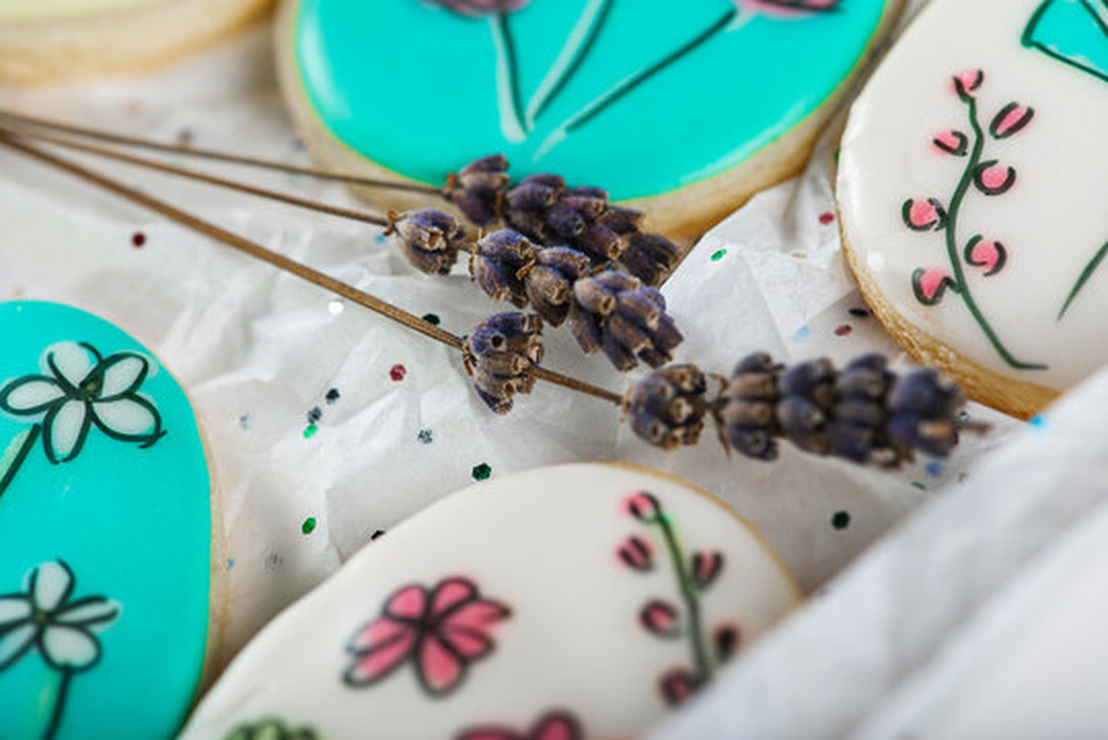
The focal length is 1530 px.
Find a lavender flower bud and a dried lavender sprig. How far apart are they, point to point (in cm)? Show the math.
Lavender flower bud: at (621, 321), depth: about 16.0 cm
Dried lavender sprig: at (810, 412), depth: about 14.6 cm
Gap across the image: about 2.0 cm
Depth gap = 16.0 - 14.6 = 1.4 cm
Distance = sqrt(gap across the image^2 + depth gap^2) = sqrt(2.0^2 + 1.4^2) = 2.4 cm
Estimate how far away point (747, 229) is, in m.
0.193
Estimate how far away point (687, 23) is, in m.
0.198
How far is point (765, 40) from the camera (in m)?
0.194
